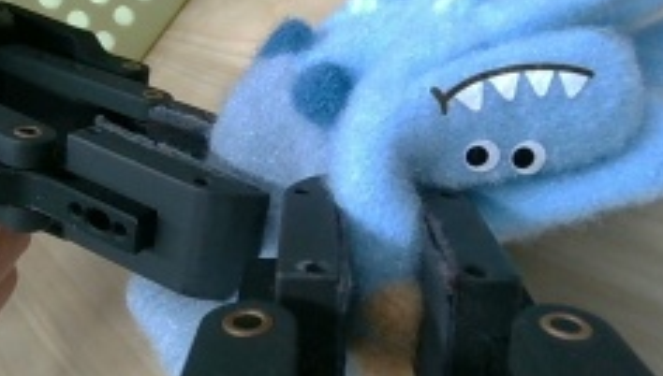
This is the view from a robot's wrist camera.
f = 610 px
Q1. Compute the norm of the vector from the blue plush toy seen at (498,124) to pixel (150,43). A rough figure will do.
A1. 24 centimeters

Q2. Does the camera see pixel (150,43) from a shorter distance than the blue plush toy seen at (498,124)? Return a boolean.
A2. false

Q3. Distance of pixel (450,340) from the lens? A rough figure will do.
A3. 7 centimeters

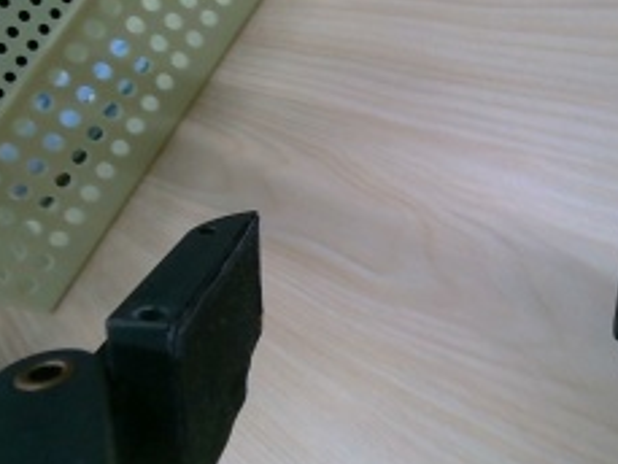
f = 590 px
Q4. Compute the norm of the vector from pixel (508,365) to the basket seen at (66,87). A rough figure will do.
A4. 26 centimeters

Q5. Does the camera see pixel (508,365) from a shorter distance than the basket seen at (66,87)? Return a boolean.
A5. true

Q6. Distance of pixel (268,381) from the lens? A rough figure will do.
A6. 23 centimeters

